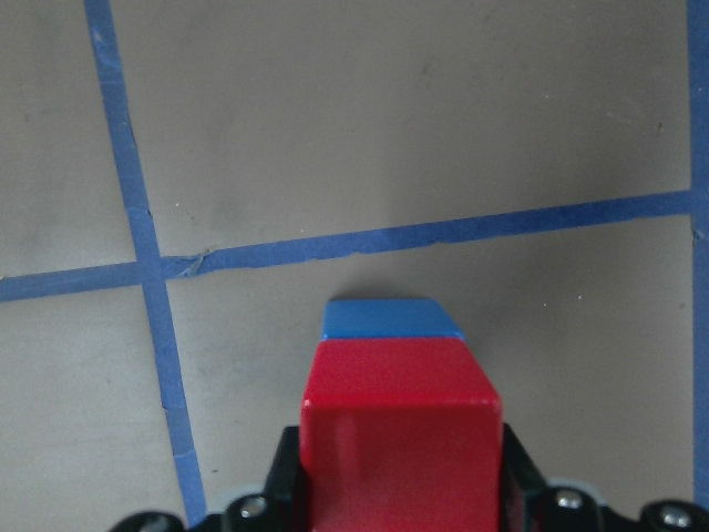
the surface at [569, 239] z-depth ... 22.0 cm.
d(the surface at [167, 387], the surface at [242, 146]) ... 10.9 cm.
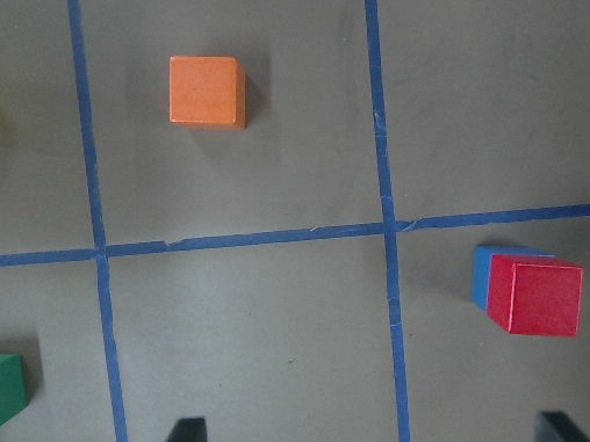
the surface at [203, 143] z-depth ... 45.7 cm.
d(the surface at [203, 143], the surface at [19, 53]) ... 16.8 cm.
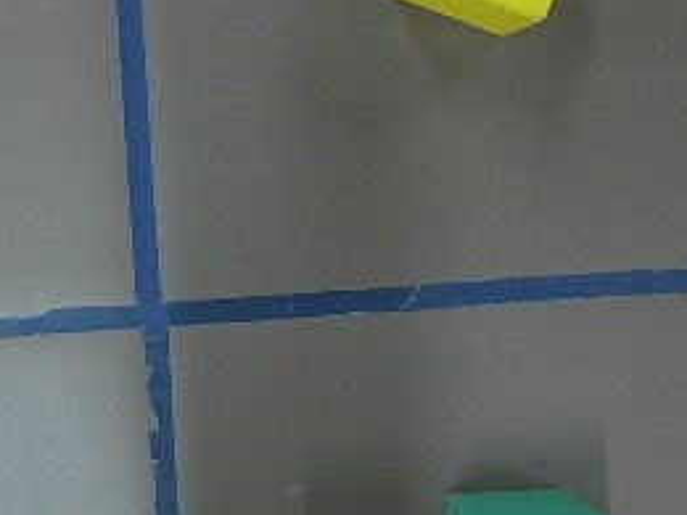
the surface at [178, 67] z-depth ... 47.9 cm.
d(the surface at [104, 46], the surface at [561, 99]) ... 18.3 cm.
